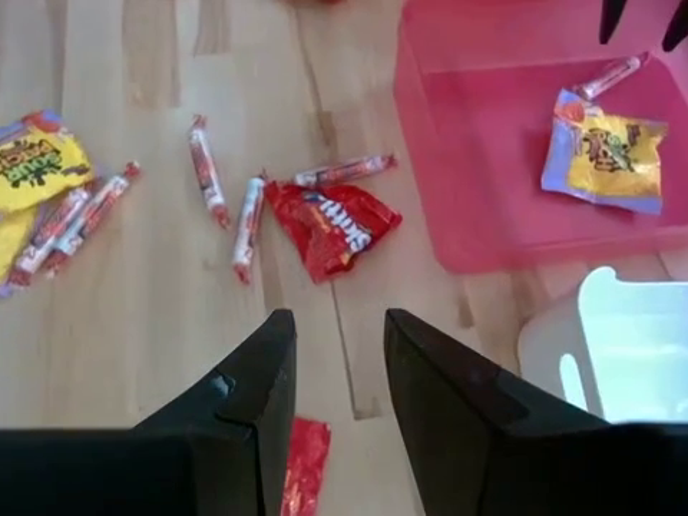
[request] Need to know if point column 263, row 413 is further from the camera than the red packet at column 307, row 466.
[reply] Nope
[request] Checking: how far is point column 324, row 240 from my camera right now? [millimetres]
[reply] 298 mm
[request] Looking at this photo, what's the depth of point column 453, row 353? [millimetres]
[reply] 86 mm
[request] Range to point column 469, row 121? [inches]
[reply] 14.3 in
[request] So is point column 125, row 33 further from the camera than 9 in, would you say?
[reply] Yep
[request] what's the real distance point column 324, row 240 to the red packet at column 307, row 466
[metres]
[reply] 0.134 m
